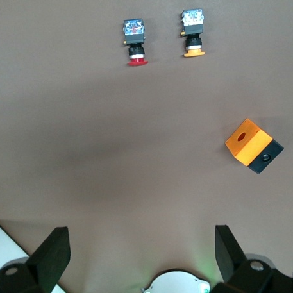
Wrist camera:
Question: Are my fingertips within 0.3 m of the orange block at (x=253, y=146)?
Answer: no

